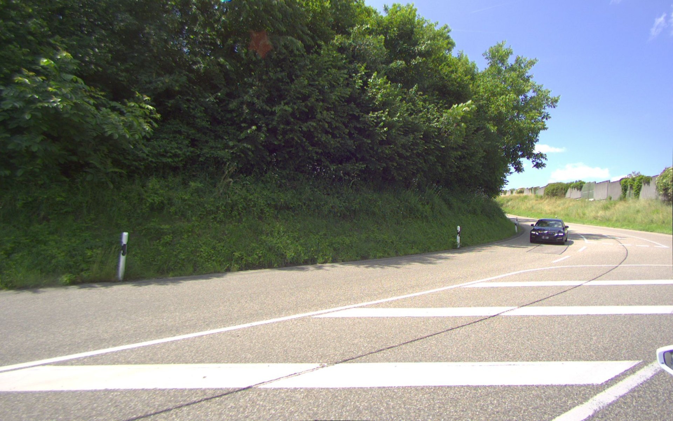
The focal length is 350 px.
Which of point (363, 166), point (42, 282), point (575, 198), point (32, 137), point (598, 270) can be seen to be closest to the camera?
point (42, 282)

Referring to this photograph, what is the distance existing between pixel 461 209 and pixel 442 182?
3.39 m

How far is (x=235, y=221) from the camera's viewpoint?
1112cm

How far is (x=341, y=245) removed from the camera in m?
12.8

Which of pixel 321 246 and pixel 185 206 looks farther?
pixel 321 246

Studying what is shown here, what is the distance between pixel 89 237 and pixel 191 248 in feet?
7.70

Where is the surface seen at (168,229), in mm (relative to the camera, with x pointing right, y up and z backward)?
(-4779, -452, -9642)

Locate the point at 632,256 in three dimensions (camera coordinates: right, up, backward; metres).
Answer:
(11.45, -1.63, -13.47)

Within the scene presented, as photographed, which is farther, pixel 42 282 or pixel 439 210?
pixel 439 210

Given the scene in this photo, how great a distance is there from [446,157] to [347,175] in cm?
786

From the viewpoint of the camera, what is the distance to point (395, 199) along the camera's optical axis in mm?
16799

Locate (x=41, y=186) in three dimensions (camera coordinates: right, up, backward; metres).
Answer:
(-7.75, 0.67, -9.00)

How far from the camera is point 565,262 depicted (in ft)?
37.9

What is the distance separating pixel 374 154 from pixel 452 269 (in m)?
7.87

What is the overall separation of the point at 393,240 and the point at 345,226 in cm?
246

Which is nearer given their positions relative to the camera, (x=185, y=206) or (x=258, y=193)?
(x=185, y=206)

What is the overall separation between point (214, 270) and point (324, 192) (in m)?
6.52

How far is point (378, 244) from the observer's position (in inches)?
551

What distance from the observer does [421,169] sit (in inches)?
793

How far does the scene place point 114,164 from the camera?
32.9 ft

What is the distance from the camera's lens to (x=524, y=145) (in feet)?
89.9

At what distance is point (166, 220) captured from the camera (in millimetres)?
9921

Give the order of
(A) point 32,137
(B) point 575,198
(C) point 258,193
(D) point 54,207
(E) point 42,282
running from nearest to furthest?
(E) point 42,282, (A) point 32,137, (D) point 54,207, (C) point 258,193, (B) point 575,198
